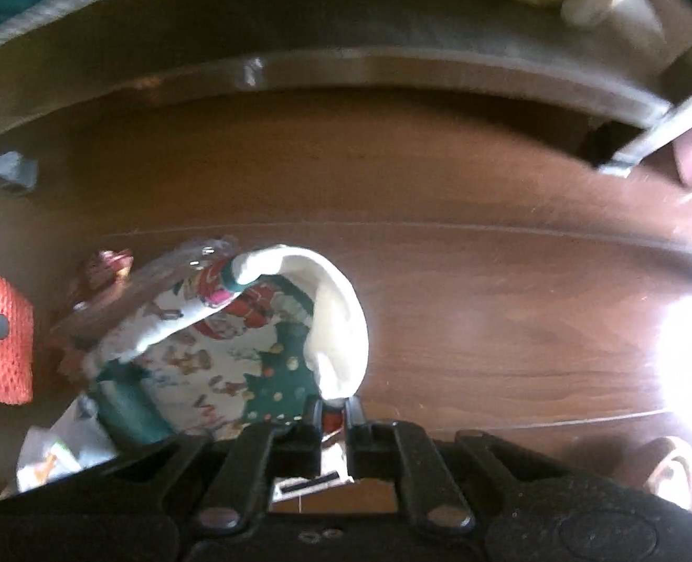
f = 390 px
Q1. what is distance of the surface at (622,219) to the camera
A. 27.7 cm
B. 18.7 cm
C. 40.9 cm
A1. A.

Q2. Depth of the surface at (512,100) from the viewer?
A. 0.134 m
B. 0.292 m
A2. B.

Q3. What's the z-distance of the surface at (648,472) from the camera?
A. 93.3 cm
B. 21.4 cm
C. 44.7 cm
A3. B.

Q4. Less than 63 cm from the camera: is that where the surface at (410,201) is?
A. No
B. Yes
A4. B.

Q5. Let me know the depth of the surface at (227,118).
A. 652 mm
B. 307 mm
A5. B.

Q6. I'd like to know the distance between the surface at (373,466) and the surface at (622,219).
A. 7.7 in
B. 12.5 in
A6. B.

